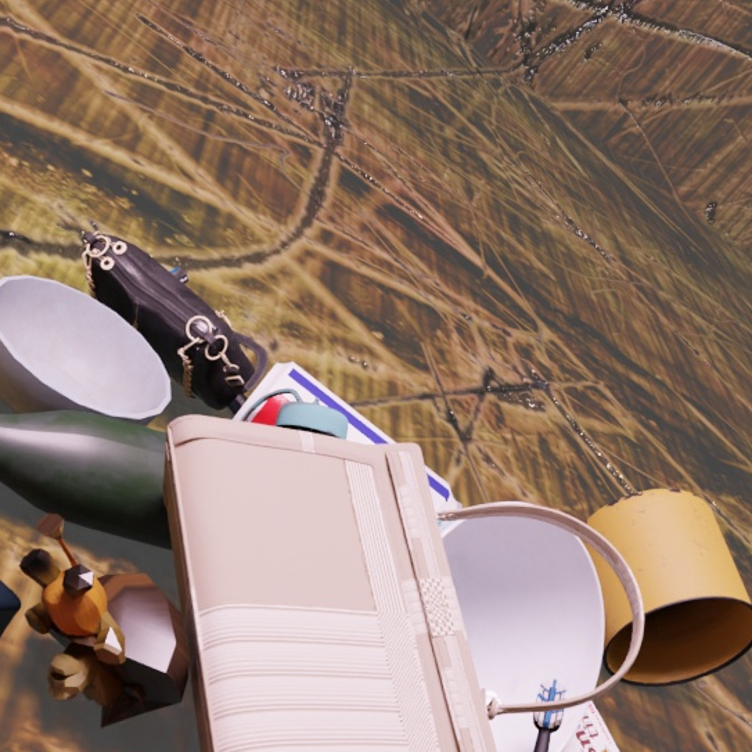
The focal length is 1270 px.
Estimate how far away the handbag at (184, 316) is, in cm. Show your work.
Opposite edges: (82, 235), (248, 391)
True span ≈ 12.9 cm
Span in the image = sqrt((248 - 82)^2 + (391 - 235)^2) = 228 px
Depth = focal length * true span / span in the image = 1270 * 12.9 / 228 = 71.9 cm
